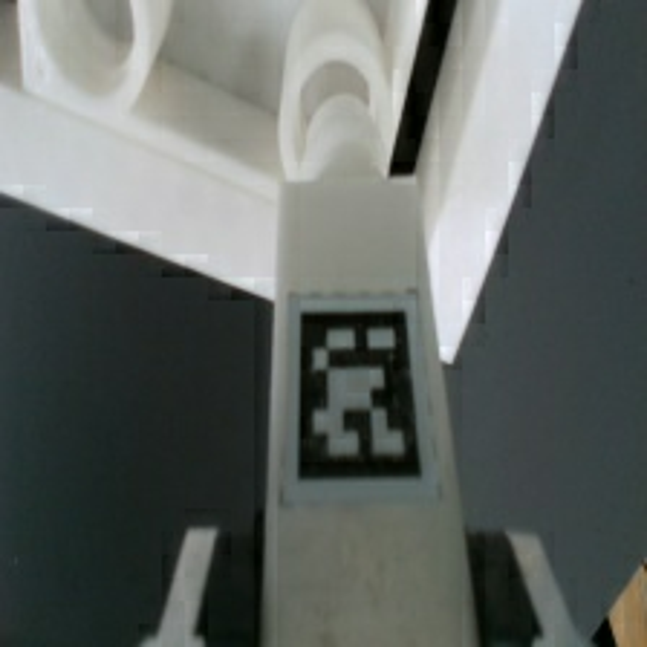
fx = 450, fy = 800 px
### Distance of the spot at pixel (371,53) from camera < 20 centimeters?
yes

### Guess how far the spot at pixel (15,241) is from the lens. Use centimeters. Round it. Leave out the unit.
17

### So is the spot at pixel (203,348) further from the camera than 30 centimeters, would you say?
no

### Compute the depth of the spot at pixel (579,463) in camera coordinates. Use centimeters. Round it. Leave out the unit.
22

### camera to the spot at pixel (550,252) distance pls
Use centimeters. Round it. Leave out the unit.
18

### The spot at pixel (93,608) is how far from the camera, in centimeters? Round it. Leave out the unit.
26

